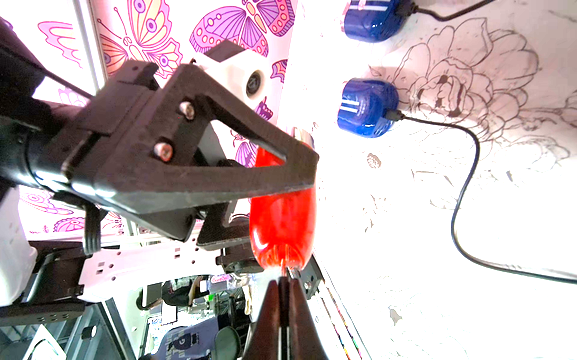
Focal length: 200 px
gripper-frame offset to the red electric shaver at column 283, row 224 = 0 centimeters left / 3 centimeters up / 1 centimeter forward
